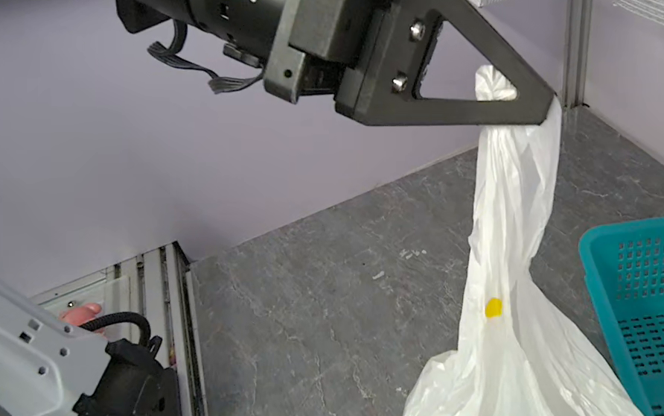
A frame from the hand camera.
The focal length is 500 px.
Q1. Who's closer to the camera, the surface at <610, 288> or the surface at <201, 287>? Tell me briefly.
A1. The surface at <610, 288> is closest.

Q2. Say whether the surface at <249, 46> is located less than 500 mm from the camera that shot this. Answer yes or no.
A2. yes

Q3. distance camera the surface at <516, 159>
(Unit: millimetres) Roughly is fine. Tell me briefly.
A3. Roughly 211 mm.

